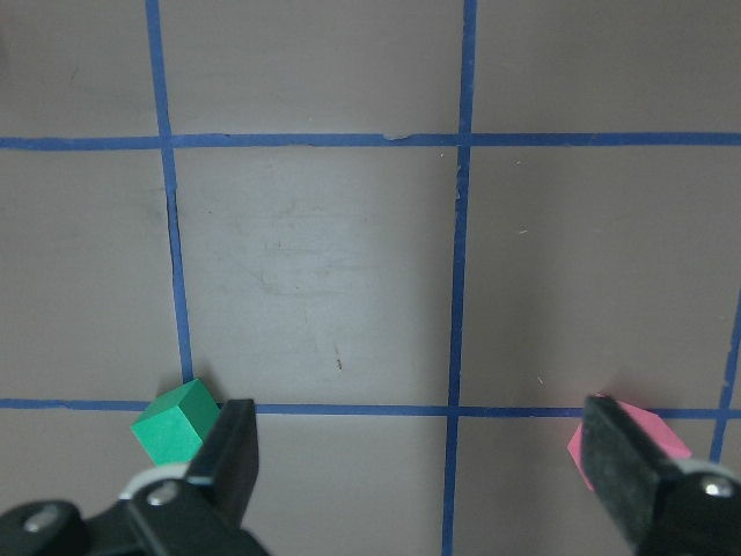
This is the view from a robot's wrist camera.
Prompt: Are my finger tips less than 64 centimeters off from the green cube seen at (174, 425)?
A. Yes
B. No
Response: A.

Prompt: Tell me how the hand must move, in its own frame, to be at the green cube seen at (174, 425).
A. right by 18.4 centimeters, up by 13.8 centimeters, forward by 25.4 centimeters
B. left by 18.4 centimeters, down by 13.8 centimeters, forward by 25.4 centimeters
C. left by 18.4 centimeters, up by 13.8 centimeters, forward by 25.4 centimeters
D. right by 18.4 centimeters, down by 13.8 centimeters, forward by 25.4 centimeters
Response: B.

